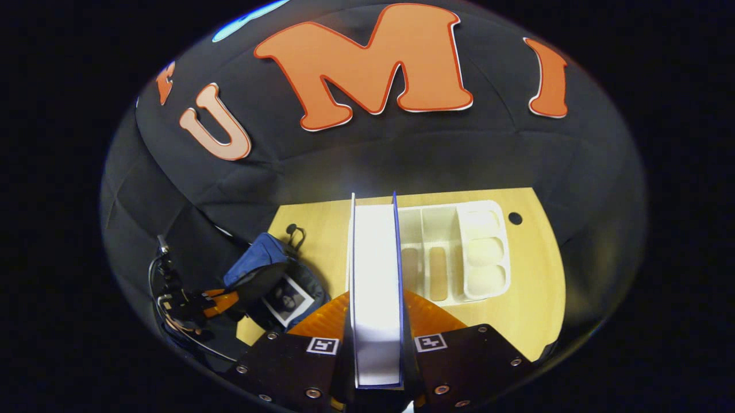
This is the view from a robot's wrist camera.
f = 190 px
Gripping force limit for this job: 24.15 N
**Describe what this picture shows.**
A fisheye view shows a gripper holding a thick book-like object with white sides over a wooden table, with a white divided tray, a dark blue bag, and large orange letters on a black backdrop behind.

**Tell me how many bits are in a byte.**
Eight bits

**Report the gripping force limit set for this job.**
24.15 N

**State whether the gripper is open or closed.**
Partly open, around a book-like object

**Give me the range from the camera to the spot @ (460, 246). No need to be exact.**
14 inches, roughly.

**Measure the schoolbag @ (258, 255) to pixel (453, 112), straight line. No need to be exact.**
I'd say 27 inches.

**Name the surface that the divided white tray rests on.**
A light wooden tabletop

